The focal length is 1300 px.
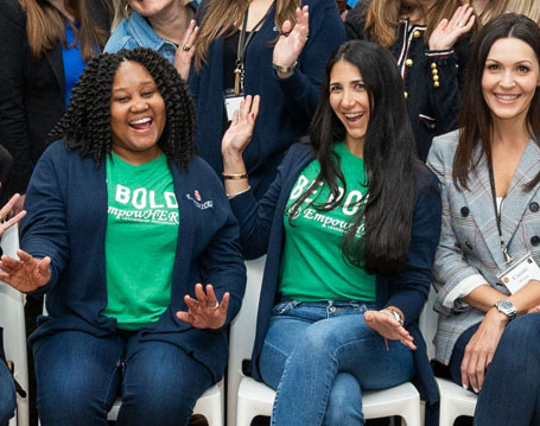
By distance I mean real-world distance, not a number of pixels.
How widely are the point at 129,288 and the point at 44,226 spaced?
25cm

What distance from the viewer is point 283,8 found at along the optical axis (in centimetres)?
370

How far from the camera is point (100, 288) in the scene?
124 inches

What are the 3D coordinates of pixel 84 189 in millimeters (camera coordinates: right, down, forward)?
(-448, -58, 3161)

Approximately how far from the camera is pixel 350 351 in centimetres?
303

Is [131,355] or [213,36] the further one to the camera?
[213,36]

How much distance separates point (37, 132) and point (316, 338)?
1.36 metres

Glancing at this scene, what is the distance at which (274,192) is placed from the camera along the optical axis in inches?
131

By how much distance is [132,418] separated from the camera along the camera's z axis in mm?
3019

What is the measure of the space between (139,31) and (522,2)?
1.12 m

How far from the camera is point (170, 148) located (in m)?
3.26

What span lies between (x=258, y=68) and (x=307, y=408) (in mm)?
1095

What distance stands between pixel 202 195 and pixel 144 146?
0.19 m

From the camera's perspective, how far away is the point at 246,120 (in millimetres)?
3402

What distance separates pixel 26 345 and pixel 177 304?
73 cm

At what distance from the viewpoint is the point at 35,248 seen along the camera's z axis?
3095 millimetres

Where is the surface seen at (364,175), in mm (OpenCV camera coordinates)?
(235, -94, 3232)

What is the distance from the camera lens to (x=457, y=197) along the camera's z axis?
3.28 metres

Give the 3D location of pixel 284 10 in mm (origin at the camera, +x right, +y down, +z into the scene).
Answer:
(40, -578, 3701)

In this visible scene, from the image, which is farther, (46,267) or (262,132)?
(262,132)
